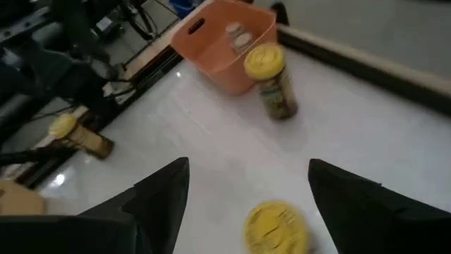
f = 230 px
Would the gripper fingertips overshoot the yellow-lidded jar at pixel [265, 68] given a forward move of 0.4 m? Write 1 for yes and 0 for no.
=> 1
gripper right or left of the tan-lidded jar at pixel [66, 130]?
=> right
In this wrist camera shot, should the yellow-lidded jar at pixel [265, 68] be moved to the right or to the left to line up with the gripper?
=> left
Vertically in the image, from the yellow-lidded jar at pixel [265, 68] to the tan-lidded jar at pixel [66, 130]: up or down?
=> down
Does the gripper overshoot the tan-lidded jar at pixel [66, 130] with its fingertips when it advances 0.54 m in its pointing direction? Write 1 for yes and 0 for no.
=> 1
